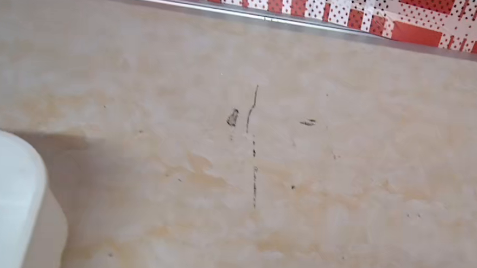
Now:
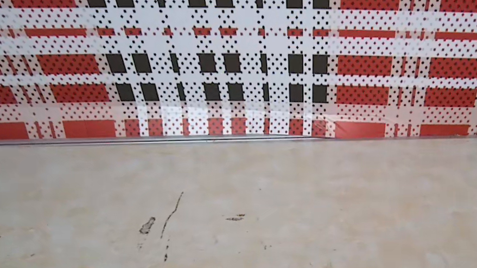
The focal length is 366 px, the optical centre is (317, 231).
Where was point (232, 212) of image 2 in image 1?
[304, 116]
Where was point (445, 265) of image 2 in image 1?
[475, 197]
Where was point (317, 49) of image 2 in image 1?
out of view
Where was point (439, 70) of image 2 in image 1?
out of view
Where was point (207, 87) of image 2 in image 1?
out of view
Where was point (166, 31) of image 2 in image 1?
out of view
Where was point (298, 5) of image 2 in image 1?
out of view
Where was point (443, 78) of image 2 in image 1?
out of view
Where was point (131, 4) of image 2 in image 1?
out of view
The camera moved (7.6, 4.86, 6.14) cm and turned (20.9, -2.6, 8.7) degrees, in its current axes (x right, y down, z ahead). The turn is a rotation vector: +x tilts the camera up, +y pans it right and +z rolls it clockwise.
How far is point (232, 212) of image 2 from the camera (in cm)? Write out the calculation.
In image 1: (304, 116)
Lens distortion: small, but non-square pixels can throw off triangulation
Depth by eye ≈ 34.5 cm
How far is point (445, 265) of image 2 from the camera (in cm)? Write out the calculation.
In image 1: (475, 197)
Lens distortion: small
With the camera's turn undone = (475, 197) rotated by (-20.9, 2.6, -8.7) degrees = (502, 307)
Disparity in x = 502 - 445 = 57 px
Pixels from centre = 502 - 317 = 185 px
Depth = (focal length * move right - pixels from centre * move ahead) / disparity = (366 * 7.6 - 185 * 6.14) / 57 = (2781.6 - 1135.9) / 57 = 1645.7 / 57 = 28.9 cm
